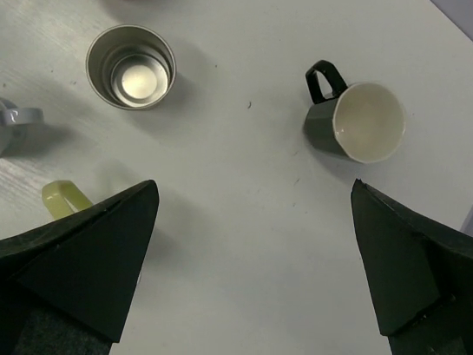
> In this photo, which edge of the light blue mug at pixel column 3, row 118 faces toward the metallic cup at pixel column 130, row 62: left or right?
right
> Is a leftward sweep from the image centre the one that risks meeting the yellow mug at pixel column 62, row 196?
yes
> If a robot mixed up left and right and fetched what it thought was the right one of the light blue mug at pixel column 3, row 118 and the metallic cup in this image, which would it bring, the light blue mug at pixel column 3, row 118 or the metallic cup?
the light blue mug
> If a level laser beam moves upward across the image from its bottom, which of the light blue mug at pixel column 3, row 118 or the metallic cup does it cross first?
the light blue mug
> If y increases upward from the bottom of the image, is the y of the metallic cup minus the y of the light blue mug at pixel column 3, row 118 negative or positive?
positive
